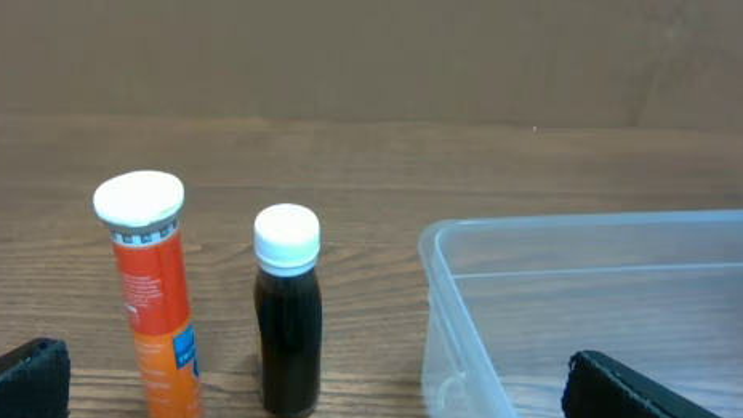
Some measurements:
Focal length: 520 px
Q: Is the orange bottle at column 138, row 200 located on the left relative to the gripper in this image? Answer yes or no.
A: Yes.
Q: If the gripper moves 16 centimeters in the direction it points, is it still short of the orange bottle, or not? Answer yes or no.
A: No.
